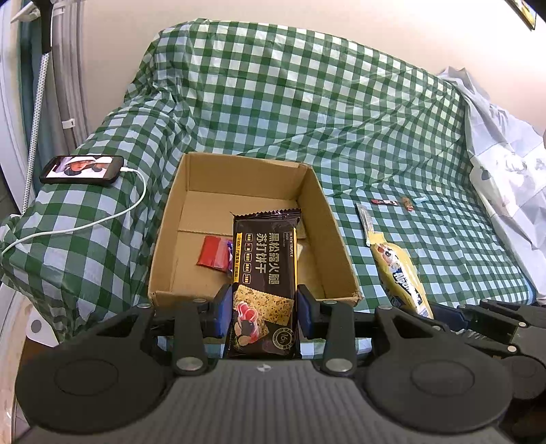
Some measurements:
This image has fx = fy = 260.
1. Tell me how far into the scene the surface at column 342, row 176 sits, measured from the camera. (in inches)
Maybe 29.6 inches.
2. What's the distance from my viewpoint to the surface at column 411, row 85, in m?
Depth: 0.704 metres.
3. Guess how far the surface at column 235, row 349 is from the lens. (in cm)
Its depth is about 12.8 centimetres.
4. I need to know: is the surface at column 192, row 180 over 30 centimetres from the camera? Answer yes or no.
yes
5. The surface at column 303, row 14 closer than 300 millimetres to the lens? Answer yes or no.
no
